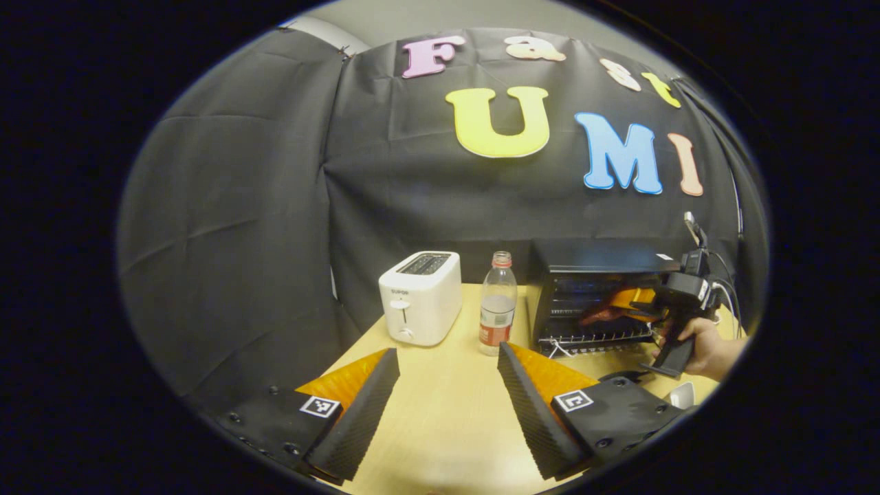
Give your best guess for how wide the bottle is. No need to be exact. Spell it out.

six centimetres

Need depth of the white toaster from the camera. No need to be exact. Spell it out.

thirty-nine centimetres

